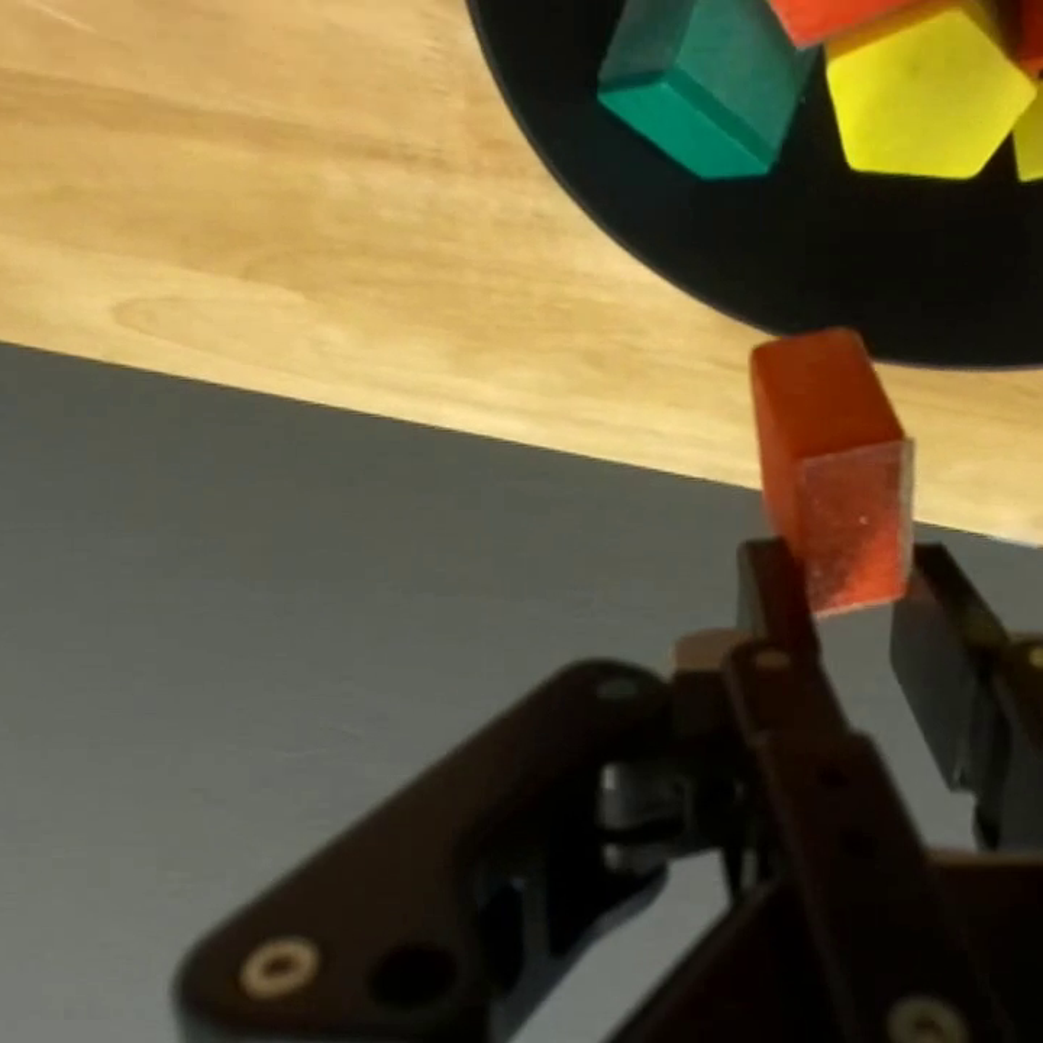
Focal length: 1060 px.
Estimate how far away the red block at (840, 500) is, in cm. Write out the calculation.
True span ≈ 4.2 cm
Edges: (822, 332), (852, 608)
Span in pixels = √((852 - 822)² + (608 - 332)²) = 278 px
Depth = focal length · true span / span in pixels = 1060 · 4.2 / 278 = 16.0 cm
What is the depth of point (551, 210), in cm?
31.3
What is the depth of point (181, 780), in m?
0.450
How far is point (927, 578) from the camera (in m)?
0.154
